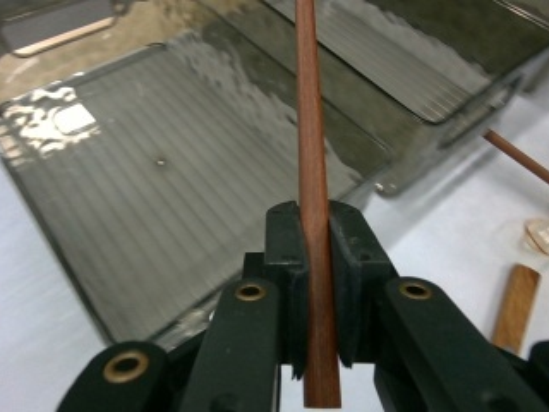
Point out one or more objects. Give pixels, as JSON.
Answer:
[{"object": "chopstick", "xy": [313, 155]}]

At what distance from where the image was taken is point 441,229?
253mm

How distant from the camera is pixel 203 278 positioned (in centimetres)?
22.4

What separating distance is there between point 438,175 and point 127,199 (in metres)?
0.225

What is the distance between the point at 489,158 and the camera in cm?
29.0

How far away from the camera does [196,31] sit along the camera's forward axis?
0.283 meters

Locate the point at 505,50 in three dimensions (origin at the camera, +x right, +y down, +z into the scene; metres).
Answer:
(0.180, -0.121, 0.285)

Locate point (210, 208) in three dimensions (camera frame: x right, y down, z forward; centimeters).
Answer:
(-4.3, 0.2, 25.2)

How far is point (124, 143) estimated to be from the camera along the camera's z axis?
280mm

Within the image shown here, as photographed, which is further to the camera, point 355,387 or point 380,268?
point 355,387

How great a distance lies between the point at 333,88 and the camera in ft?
0.807

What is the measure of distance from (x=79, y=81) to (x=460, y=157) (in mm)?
319

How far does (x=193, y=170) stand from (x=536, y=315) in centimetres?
24.1

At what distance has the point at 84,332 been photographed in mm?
206

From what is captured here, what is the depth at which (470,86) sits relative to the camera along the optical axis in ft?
1.065

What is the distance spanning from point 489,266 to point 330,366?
0.207 meters

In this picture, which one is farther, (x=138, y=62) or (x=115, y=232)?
(x=138, y=62)

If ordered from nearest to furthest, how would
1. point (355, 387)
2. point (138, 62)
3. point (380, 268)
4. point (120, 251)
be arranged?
point (380, 268)
point (355, 387)
point (120, 251)
point (138, 62)
